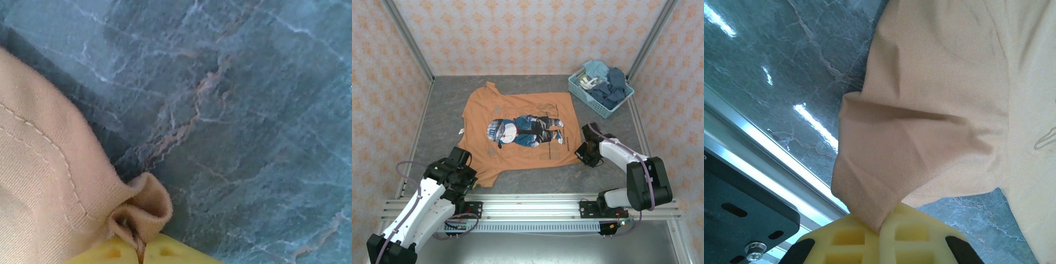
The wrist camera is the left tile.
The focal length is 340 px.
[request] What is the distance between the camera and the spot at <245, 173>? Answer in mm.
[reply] 84 millimetres
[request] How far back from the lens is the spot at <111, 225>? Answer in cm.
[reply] 9 centimetres
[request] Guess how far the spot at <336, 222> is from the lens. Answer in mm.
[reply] 88 millimetres
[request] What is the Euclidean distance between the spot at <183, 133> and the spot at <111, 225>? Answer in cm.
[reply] 3 centimetres
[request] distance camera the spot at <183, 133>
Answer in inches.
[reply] 3 inches
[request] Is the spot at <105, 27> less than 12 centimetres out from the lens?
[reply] yes
